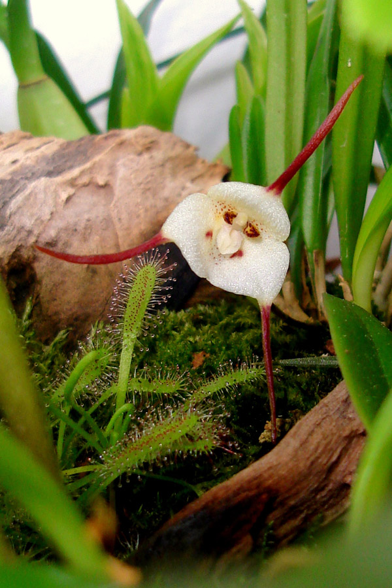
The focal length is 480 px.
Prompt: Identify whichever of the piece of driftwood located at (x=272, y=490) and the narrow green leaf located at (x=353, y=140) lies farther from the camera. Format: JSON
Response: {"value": "narrow green leaf"}

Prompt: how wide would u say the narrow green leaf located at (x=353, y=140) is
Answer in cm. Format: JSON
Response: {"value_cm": 1}

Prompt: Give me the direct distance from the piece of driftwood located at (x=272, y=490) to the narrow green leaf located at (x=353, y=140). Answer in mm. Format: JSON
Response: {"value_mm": 80}

